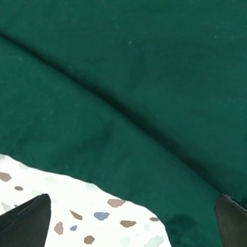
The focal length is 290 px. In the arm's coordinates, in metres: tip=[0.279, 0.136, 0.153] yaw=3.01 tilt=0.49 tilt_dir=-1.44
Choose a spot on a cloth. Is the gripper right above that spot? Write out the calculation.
Cloth: pixel (115, 81)
Spot straight below the gripper: (153, 126)
Offset right in the image ≈ -0.036 m
Offset up in the image ≈ 0.043 m
Image right, in the arm's axes = (cos(yaw), sin(yaw)) = (cos(3.01), sin(3.01)) = (-0.991, 0.131)
Image up, in the arm's axes = (-sin(yaw), cos(yaw)) = (-0.131, -0.991)
Move = offset right × image right + offset up × image up = -0.036 × (-0.991, 0.131) + 0.043 × (-0.131, -0.991) = (0.030, -0.047) m
New position = tip + move = (0.279, 0.136) + (0.030, -0.047) = (0.309, 0.089) m
Length of the move = √(0.030² + (-0.047)²) = 0.056 m
Lined up (within 0.02 m)? 0.056 ≥ 0.02, so no
